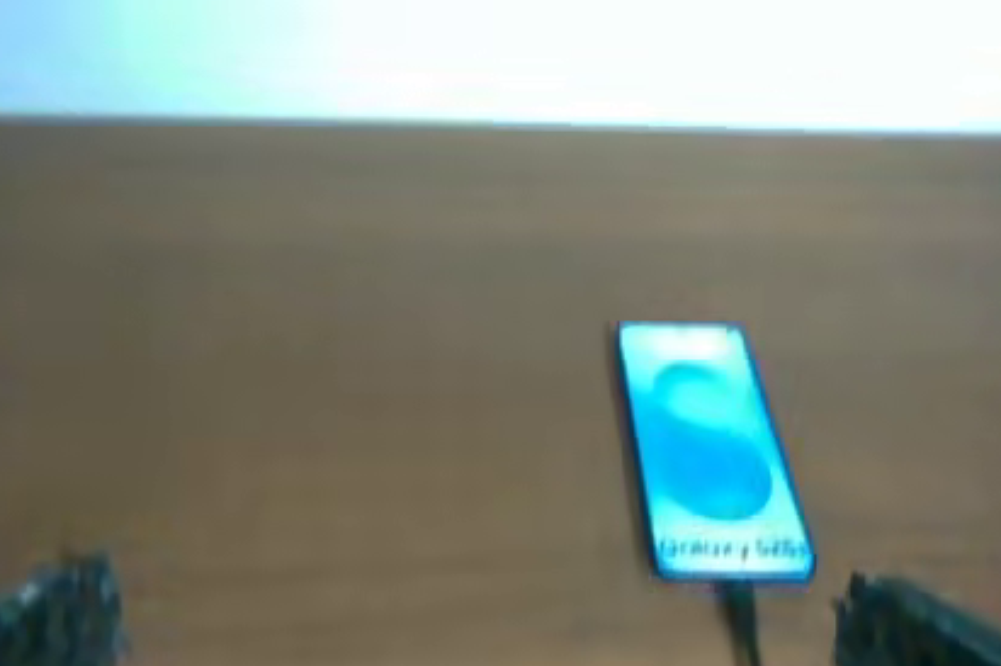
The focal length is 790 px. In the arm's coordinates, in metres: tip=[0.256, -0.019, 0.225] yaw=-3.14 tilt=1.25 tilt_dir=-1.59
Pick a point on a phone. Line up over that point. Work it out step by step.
Phone: at (717, 489)
Where the gripper would land: below the picture
Offset right in the picture ≈ 0.120 m
Offset up in the picture ≈ 0.175 m
Picture right, in the arm's axes = (cos(yaw), sin(yaw)) = (cos(-3.14), sin(-3.14)) = (-1.000, -0.002)
Picture up, in the arm's axes = (-sin(yaw), cos(yaw)) = (0.002, -1.000)
Move = offset right * picture right + offset up * picture up = 0.120 * (-1.000, -0.002) + 0.175 * (0.002, -1.000) = (-0.120, -0.175) m
Target = tip + move = (0.256, -0.019) + (-0.120, -0.175) = (0.136, -0.194) m
Length of the move = sqrt((-0.120)^2 + (-0.175)^2) = 0.212 m
Lined up to begin with (within 0.02 m)? 0.212 >= 0.02, so no
